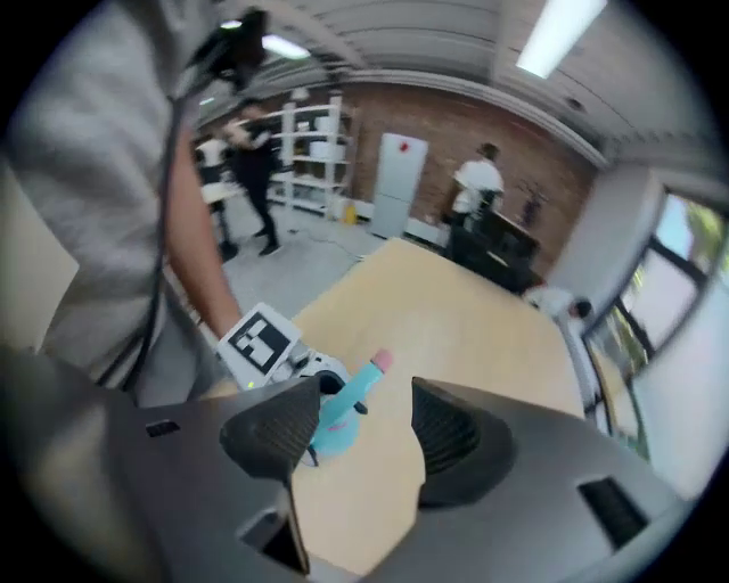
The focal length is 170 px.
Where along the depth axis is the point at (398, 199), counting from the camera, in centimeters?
I'd say 222cm.
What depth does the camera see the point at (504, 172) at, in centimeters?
About 179cm.
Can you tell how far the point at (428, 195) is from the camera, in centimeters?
The camera is 249cm from the point at (428, 195).
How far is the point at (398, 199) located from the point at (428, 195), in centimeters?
Around 70cm, point to point.
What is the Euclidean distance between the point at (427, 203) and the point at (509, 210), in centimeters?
The distance is about 133cm.
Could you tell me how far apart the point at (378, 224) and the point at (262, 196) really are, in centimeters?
I'd say 167cm.
